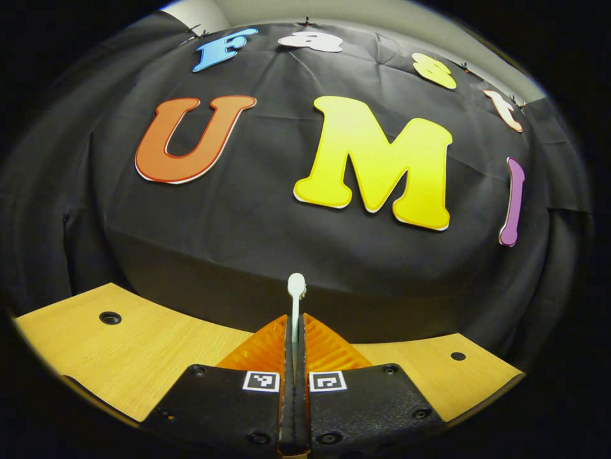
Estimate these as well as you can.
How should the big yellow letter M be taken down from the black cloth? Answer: Support it with a steady grip and ease it away gently so that neither the letter nor the cloth is damaged.
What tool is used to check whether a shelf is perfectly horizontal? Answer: A spirit level
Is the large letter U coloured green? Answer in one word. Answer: No
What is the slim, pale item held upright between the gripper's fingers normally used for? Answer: Brushing teeth
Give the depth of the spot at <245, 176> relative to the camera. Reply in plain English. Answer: From the look of it, the spot at <245, 176> is 14.1 inches from the camera.
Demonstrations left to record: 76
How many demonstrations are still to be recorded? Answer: 76 demonstrations
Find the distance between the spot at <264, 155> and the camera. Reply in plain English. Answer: Seen from the camera, the spot at <264, 155> lies at a depth of 14.4 inches.
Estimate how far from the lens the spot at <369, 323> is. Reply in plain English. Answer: The spot at <369, 323> is at a depth of 14.7 inches.
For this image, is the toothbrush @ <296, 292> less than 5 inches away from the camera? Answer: No.
